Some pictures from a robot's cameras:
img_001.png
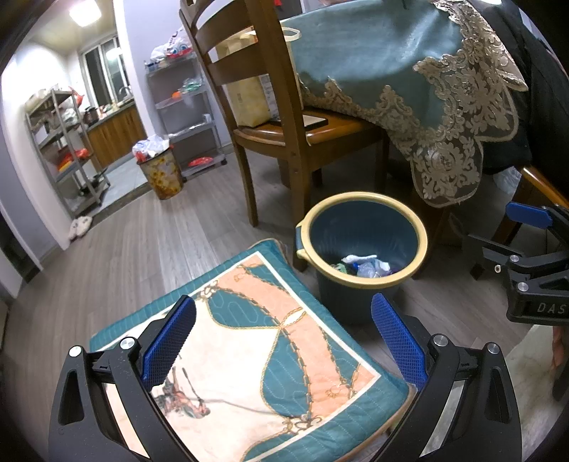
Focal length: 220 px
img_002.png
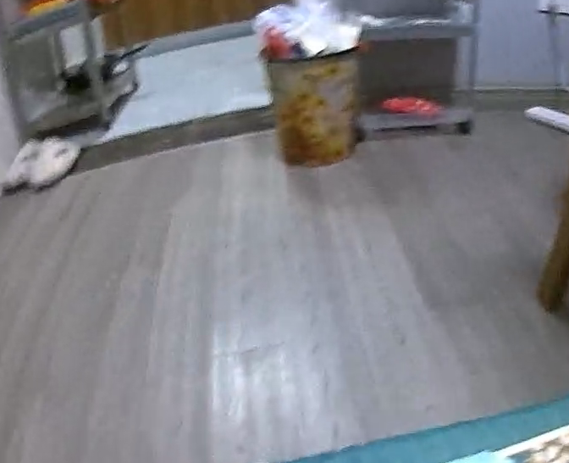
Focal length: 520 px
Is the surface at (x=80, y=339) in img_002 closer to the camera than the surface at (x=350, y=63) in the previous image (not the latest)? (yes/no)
no
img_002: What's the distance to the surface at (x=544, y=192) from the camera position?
109.2 cm
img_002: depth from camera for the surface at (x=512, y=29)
143.7 cm
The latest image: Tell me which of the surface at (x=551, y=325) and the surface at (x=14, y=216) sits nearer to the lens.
the surface at (x=551, y=325)
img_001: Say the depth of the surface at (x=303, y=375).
26.5 cm
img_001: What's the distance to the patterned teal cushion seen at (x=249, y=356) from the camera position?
29.9 cm
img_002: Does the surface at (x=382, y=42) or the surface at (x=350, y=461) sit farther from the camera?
the surface at (x=382, y=42)
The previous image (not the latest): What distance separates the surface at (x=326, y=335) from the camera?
30.4 cm
